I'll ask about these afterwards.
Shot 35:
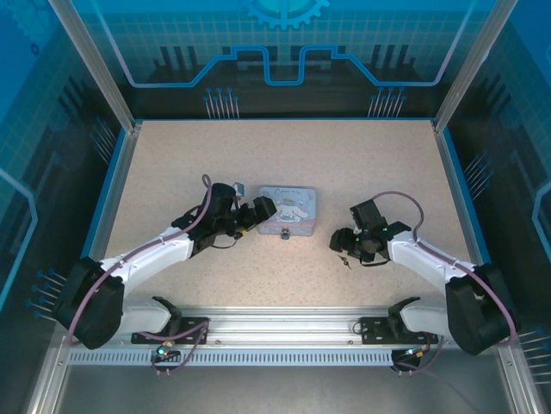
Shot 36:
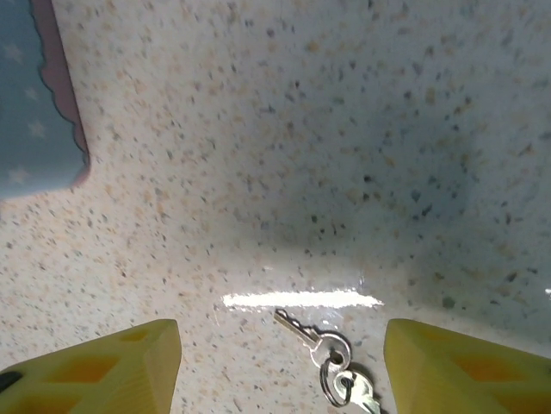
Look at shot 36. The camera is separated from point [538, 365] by 6 cm.
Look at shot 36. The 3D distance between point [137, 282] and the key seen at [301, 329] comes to 7 cm.
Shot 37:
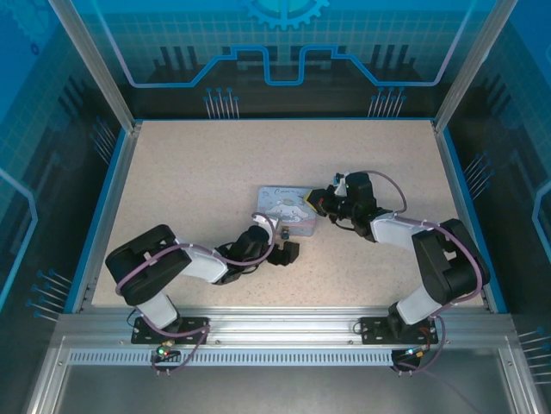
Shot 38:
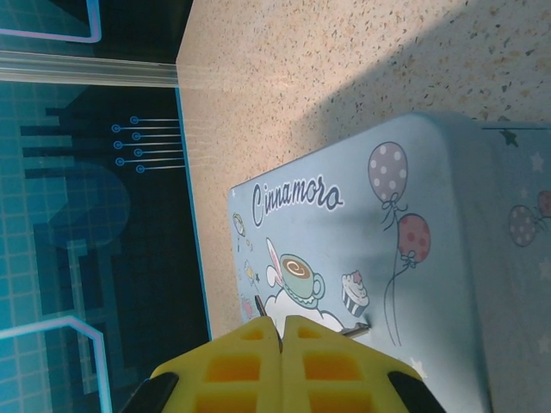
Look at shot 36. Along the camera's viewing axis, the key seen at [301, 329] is 12 cm out.
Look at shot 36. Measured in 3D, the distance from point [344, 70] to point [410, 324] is 7 cm.
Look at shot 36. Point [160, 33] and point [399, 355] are 12 cm apart.
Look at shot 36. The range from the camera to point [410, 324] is 8 cm.
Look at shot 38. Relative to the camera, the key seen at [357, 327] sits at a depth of 11 cm.
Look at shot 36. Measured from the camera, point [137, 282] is 15 cm away.
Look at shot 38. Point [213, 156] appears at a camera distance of 52 cm.
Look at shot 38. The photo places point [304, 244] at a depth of 14 cm.
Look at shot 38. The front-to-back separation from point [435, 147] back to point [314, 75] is 17 cm.
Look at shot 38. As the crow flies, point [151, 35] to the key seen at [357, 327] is 71 cm.
